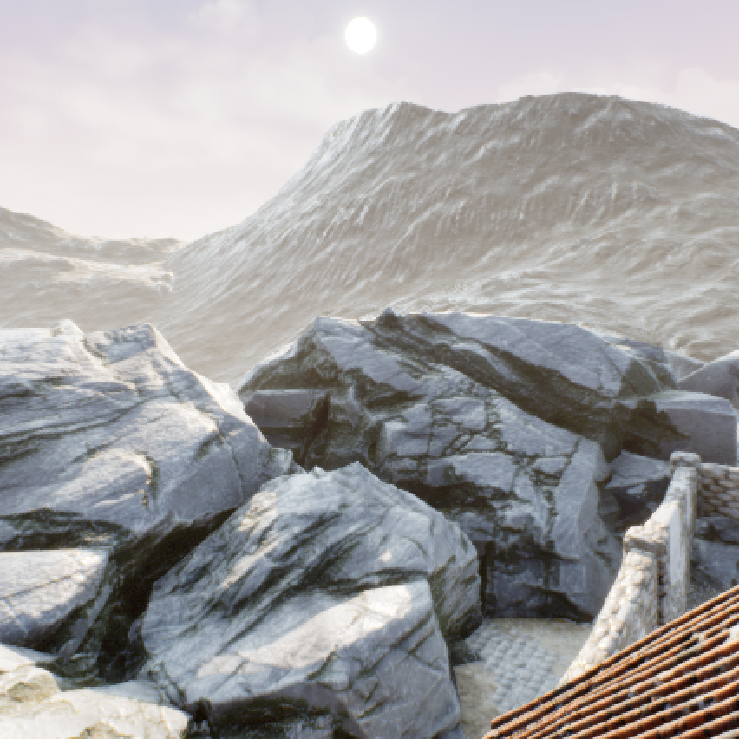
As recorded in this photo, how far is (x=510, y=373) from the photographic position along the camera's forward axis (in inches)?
757

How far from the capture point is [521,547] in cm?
1450

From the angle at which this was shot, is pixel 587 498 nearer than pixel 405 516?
No

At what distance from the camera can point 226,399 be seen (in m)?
16.5

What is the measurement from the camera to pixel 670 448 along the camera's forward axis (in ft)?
58.5

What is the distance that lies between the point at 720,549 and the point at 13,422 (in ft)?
60.8

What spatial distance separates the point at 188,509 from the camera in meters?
12.7

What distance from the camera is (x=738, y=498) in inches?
600

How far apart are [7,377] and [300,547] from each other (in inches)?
370

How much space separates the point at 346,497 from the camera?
1386cm

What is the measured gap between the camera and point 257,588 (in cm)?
1149

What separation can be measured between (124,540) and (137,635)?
6.17 ft

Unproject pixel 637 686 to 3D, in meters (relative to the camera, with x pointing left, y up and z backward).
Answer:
(-2.23, -2.62, -4.84)

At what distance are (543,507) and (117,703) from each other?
33.6 ft

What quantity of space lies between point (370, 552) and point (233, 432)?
511 cm

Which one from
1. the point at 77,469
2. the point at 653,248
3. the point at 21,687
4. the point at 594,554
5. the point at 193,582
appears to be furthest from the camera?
the point at 653,248

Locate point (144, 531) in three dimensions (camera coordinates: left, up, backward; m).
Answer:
(4.65, -3.32, -11.71)

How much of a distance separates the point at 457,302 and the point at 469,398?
3814 centimetres

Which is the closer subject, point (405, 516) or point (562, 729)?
point (562, 729)

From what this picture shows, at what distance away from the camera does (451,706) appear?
34.0 ft

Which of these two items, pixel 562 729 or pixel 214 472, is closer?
pixel 562 729

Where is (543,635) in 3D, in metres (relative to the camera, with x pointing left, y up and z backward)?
(-4.05, -6.16, -13.42)

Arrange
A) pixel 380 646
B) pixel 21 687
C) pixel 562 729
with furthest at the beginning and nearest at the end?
pixel 380 646
pixel 21 687
pixel 562 729
